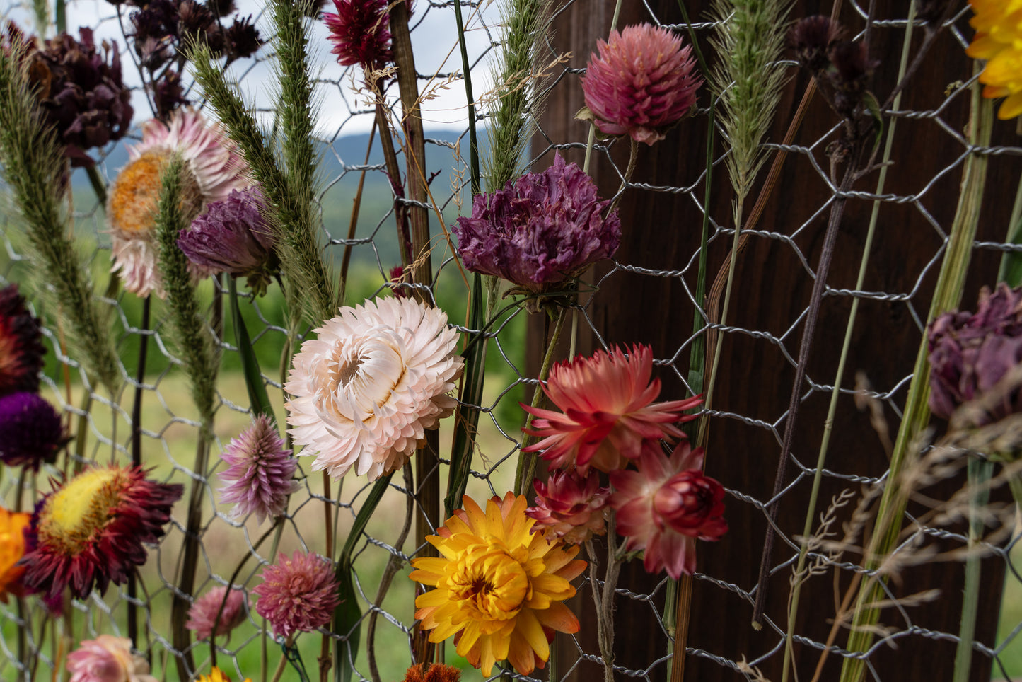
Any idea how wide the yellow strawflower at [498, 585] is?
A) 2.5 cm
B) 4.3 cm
B
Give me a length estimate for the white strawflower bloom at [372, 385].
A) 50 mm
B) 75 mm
A
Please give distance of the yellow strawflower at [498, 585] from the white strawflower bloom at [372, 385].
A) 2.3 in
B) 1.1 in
A
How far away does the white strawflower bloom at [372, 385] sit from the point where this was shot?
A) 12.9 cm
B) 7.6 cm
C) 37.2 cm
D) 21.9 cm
D
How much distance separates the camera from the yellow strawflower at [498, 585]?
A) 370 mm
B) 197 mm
B
